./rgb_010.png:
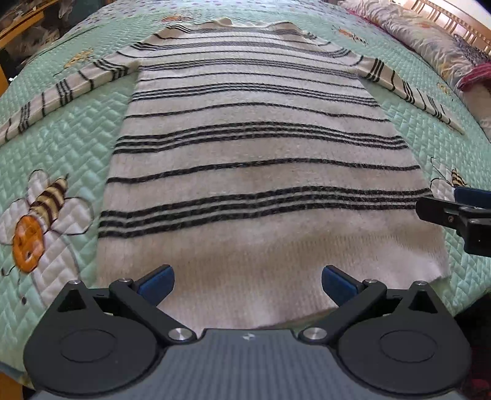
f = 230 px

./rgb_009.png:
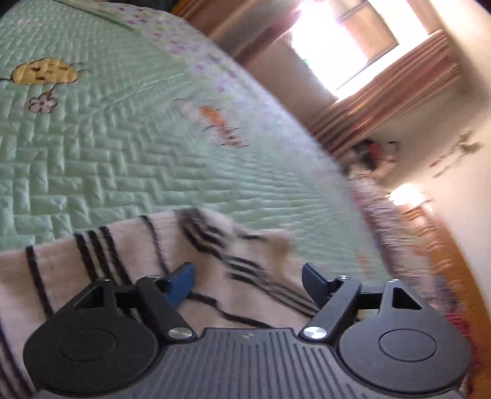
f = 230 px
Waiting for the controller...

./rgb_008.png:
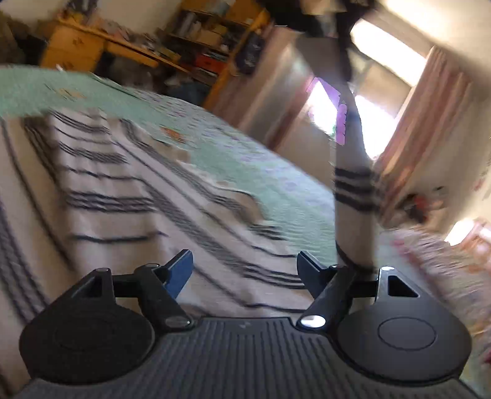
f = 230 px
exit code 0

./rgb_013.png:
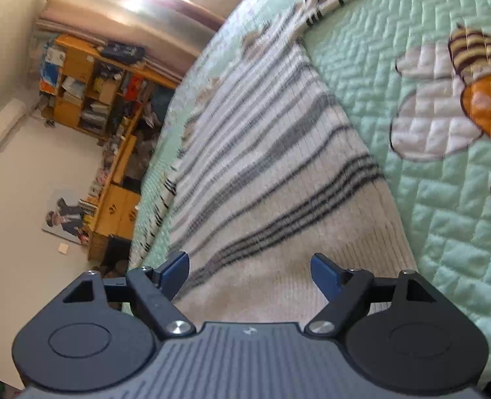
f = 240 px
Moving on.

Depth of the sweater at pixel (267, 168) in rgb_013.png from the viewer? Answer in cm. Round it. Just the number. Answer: 26
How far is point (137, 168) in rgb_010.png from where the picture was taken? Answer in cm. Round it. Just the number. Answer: 20
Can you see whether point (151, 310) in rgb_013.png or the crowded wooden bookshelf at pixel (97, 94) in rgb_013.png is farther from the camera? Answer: crowded wooden bookshelf at pixel (97, 94) in rgb_013.png
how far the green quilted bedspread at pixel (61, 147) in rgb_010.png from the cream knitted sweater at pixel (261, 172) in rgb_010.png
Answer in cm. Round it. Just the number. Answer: 27
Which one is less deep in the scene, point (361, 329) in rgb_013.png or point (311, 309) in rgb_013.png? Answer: point (361, 329) in rgb_013.png
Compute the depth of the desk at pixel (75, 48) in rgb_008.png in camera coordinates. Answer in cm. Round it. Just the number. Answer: 88
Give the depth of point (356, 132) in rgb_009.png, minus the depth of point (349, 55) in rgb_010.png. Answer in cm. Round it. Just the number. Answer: 160
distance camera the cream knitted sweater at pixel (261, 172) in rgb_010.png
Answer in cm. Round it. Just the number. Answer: 21
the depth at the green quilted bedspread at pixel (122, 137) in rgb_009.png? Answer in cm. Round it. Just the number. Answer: 20
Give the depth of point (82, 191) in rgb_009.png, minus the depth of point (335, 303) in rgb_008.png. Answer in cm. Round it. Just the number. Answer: 7
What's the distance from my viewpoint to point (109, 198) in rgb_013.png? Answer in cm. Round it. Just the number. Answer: 159
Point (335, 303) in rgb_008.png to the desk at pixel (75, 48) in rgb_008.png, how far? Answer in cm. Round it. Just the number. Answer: 164
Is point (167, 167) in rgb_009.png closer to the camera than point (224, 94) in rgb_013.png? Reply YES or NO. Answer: YES
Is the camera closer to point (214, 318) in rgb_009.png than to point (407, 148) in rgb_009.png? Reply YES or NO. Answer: YES
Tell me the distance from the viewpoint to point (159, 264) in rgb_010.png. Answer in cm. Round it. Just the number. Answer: 17
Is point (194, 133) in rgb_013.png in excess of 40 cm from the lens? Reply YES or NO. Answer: YES
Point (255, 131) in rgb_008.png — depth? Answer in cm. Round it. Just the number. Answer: 217
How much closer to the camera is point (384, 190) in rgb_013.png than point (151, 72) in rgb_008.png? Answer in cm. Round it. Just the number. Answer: 169
